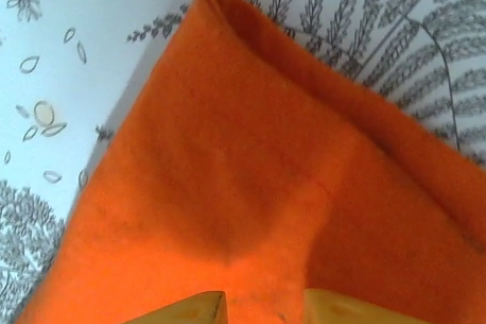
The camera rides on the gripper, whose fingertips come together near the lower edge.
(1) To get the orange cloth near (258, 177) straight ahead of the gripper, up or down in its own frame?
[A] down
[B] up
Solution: B
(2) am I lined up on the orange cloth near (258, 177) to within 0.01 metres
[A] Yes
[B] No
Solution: B
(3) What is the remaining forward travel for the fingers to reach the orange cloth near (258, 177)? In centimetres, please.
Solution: 1.1 centimetres
